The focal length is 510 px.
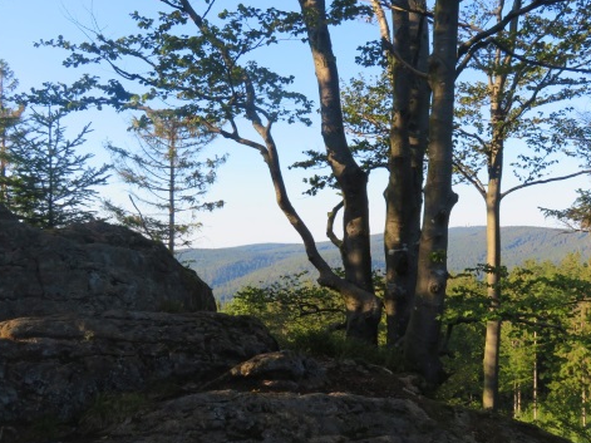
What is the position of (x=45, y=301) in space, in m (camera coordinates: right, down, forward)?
(-3.23, 1.05, 6.77)

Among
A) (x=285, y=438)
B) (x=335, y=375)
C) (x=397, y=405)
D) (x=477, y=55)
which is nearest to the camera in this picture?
(x=285, y=438)

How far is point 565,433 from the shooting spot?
24.4m

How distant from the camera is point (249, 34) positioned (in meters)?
9.50

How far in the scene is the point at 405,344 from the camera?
7.85 m

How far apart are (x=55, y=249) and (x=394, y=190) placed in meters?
5.95

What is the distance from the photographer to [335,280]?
31.6 ft

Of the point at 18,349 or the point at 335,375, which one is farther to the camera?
the point at 335,375

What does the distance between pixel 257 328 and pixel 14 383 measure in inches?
112

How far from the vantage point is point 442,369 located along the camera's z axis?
7.97 m

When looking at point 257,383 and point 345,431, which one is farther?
point 257,383

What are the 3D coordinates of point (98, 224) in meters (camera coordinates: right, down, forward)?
(-3.32, 0.04, 8.78)

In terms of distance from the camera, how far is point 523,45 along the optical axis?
10940 mm

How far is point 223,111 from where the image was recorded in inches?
405

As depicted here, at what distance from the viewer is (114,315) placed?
18.9 ft

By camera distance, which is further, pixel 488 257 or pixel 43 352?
pixel 488 257

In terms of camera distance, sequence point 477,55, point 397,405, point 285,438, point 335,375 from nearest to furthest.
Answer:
point 285,438 < point 397,405 < point 335,375 < point 477,55

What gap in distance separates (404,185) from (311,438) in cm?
641

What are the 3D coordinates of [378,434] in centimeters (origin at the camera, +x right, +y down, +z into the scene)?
(75, 192, 448)

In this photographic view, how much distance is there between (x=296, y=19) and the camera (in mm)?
9617

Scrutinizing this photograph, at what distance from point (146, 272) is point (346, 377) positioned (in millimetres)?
3543

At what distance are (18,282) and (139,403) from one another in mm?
3113

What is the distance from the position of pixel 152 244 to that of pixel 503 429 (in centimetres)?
616
